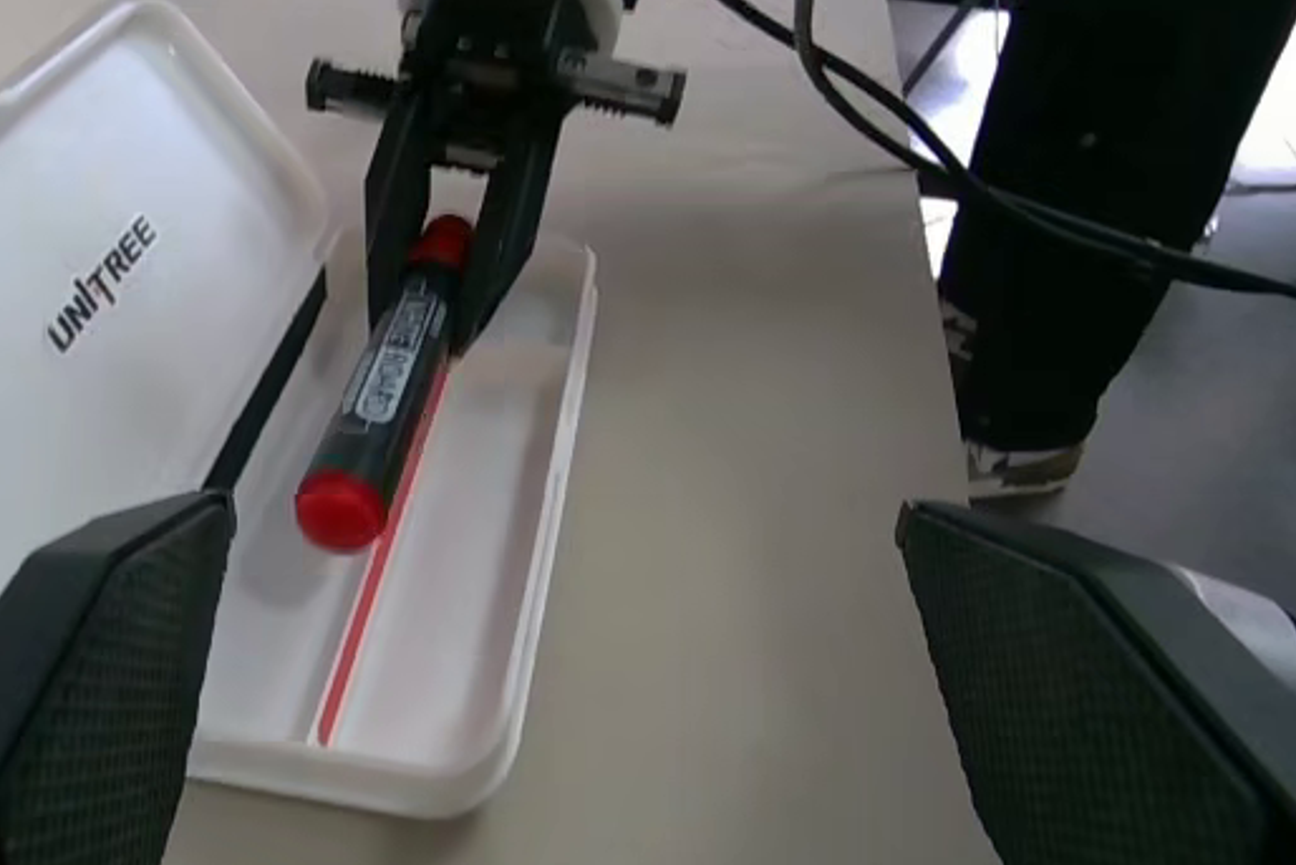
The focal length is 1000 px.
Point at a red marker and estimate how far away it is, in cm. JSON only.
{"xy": [356, 472], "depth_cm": 21.2}
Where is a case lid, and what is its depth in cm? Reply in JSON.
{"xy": [18, 346], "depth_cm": 22.2}
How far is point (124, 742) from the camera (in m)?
0.074
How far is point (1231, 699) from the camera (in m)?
0.063
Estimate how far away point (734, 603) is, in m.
0.241
